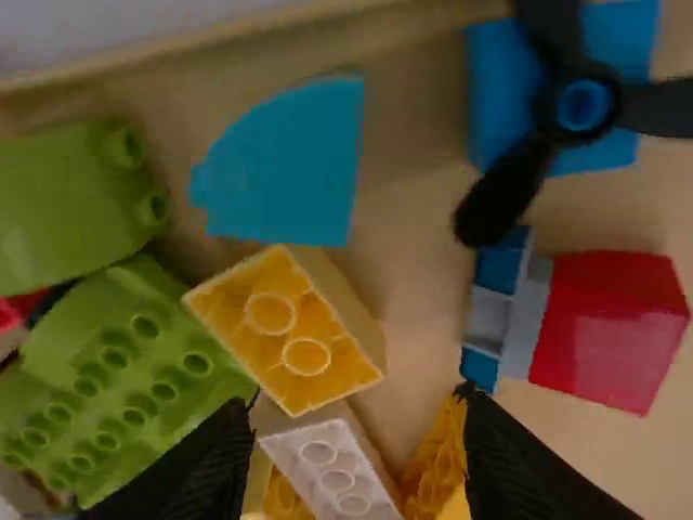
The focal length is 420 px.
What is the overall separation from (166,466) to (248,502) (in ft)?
0.287

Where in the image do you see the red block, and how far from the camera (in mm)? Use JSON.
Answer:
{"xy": [606, 330], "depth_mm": 104}

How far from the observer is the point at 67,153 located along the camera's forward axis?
0.092 meters

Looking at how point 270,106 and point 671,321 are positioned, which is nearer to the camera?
point 270,106

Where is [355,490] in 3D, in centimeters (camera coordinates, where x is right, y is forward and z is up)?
(0.0, 15.8, -8.5)

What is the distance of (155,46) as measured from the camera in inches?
3.65

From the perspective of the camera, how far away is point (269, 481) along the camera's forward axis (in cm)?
14.3

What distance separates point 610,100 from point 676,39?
1.43 inches

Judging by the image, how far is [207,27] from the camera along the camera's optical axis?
98 millimetres

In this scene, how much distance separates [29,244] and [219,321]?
0.149 ft

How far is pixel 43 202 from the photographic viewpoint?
92mm

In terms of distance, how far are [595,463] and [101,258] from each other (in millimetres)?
187

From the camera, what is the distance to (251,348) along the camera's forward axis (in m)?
0.115

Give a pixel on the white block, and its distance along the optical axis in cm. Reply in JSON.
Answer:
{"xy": [330, 460], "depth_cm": 15.0}

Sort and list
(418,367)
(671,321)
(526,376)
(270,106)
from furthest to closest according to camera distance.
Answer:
(418,367), (526,376), (671,321), (270,106)

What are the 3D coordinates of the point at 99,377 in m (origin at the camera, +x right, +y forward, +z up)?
(-0.073, 0.119, -0.032)

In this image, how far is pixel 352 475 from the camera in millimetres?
153

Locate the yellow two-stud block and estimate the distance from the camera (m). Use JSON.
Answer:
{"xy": [305, 338], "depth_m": 0.112}

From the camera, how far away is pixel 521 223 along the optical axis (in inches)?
4.70

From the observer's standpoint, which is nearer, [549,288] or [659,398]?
[549,288]
